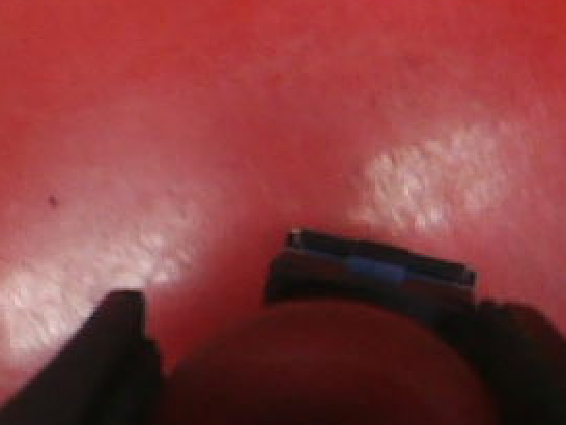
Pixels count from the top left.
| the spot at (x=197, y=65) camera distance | 23 centimetres |
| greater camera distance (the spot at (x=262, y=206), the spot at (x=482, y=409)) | the spot at (x=262, y=206) |
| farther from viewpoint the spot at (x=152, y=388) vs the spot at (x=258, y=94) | the spot at (x=258, y=94) |
